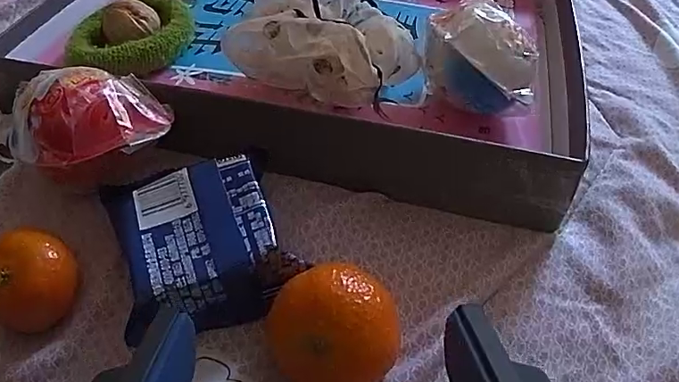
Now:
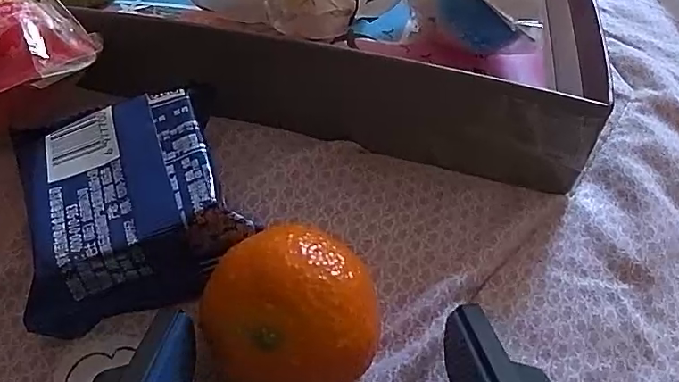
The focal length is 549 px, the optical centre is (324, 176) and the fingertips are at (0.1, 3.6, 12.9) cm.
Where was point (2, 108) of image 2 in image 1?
[93, 168]
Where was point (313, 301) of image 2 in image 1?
[351, 318]
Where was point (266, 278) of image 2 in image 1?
[316, 301]
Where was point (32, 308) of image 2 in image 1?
[131, 328]
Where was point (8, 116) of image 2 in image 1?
[97, 174]
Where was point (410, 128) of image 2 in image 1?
[425, 182]
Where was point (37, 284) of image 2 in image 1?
[136, 309]
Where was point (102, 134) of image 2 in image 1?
[181, 191]
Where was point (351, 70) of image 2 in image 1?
[377, 136]
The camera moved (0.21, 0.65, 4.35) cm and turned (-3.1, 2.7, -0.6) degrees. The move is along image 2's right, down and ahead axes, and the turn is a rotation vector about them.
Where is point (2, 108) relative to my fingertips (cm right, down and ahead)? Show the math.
In image 1: (93, 168)
Lens distortion: too large to triangulate
Depth by eye ≈ 14.2 cm
Right of the camera ≈ -9.6 cm
Down from the camera ≈ -2.0 cm
From the fingertips = (right, down, depth) - fingertips = (-9.6, -2.0, 14.2) - (0.1, 3.6, 12.9) = (-9.7, -5.6, 1.3) cm
Would closing now pinch that exact spot? no
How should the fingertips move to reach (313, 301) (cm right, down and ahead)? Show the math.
In image 1: (351, 318)
Lens distortion: too large to triangulate
Depth by eye ≈ 10.9 cm
Right of the camera = (x - centre x) · depth / focal length = (313 - 324) · 10.9 / 549 = -0.2 cm
Down from the camera = (y - centre y) · depth / focal length = (301 - 176) · 10.9 / 549 = 2.5 cm
From the fingertips = (right, down, depth) - fingertips = (-0.2, 2.5, 10.9) - (0.1, 3.6, 12.9) = (-0.3, -1.1, -2.0) cm
Would closing now pinch that exact spot? maybe
